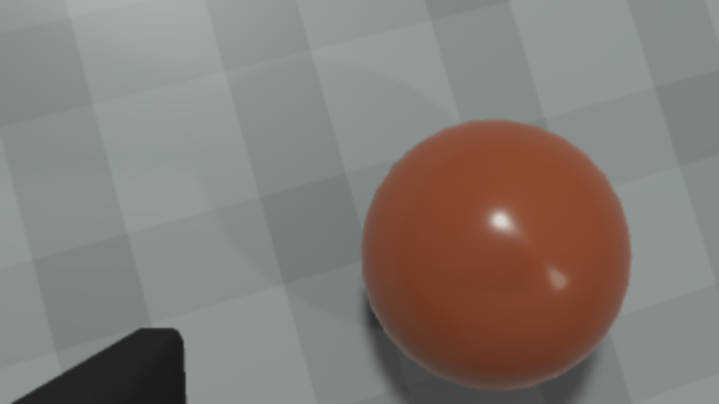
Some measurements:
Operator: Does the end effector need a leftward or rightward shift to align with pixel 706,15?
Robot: Right for pixel 706,15.
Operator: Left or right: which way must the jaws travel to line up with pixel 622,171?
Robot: Going by the photo, right.
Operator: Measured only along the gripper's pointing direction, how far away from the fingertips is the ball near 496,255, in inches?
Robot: 1.1 inches along the approach axis.
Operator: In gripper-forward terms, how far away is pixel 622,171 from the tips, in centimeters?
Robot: Close to 7.9 centimeters.
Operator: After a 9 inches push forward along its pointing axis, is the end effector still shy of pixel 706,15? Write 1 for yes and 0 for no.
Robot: 0
